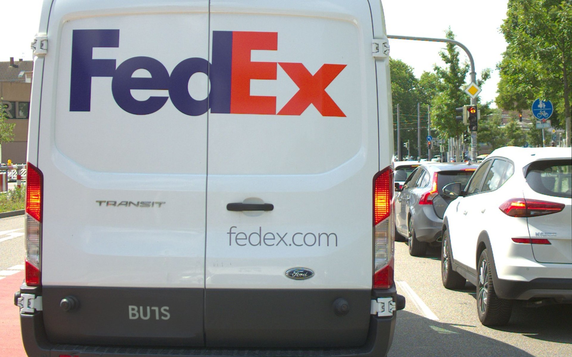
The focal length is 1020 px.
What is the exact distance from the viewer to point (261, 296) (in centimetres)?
510

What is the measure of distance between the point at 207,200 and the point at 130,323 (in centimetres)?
73

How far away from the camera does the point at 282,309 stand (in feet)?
16.7

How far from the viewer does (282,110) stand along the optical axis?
5.21 m

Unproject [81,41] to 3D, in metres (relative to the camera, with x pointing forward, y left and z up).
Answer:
(5.28, 1.05, 0.69)

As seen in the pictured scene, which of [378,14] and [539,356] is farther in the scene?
[539,356]

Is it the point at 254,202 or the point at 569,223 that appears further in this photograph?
the point at 569,223

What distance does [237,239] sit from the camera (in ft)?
16.9

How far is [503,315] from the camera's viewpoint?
353 inches

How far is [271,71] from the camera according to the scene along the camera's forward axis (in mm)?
5190

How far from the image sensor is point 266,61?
5.22m

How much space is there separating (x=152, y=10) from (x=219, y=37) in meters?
0.37

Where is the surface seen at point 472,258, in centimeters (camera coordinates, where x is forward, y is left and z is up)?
(1067, -197, -87)

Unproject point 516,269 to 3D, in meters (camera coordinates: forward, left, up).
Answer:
(8.65, -1.97, -0.80)

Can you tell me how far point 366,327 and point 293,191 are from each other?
78cm

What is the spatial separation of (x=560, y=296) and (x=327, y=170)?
3.95 m

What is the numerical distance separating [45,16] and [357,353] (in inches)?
92.4

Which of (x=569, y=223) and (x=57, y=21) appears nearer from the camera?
(x=57, y=21)

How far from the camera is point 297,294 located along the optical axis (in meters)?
5.15

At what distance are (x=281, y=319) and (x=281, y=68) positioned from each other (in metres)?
1.27

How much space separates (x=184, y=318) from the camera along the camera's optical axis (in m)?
5.15
